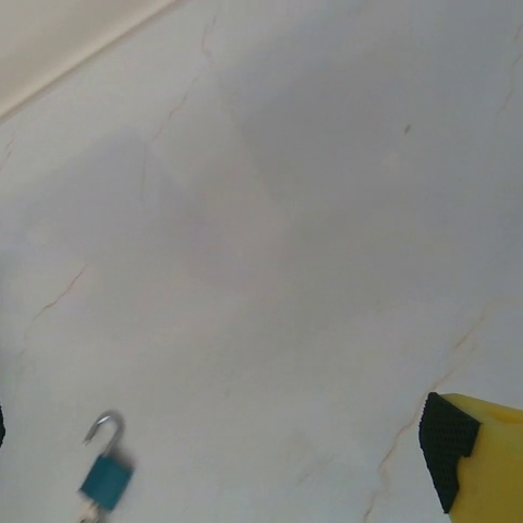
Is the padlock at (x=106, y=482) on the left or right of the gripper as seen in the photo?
Left
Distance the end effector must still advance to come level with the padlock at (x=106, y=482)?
Approx. 10.3 centimetres
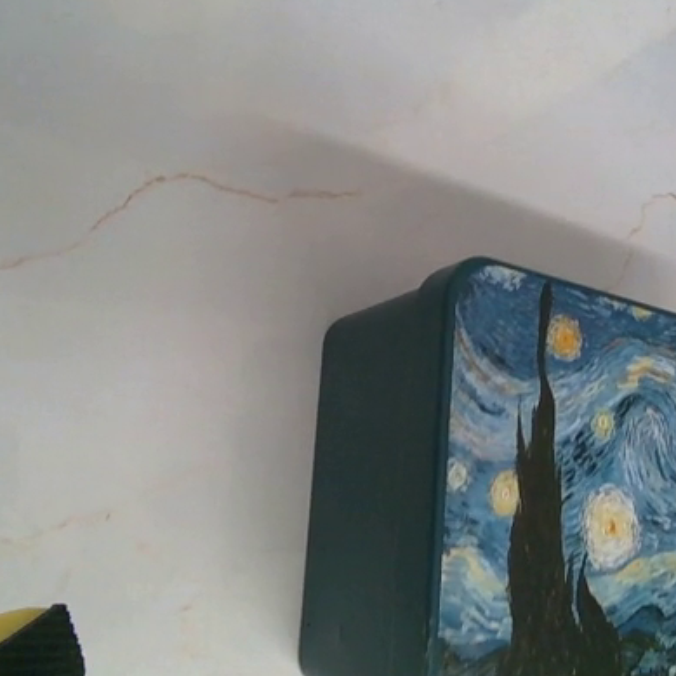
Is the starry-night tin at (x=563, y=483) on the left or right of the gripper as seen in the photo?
Right
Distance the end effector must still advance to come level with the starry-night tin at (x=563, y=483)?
Approx. 8.5 centimetres
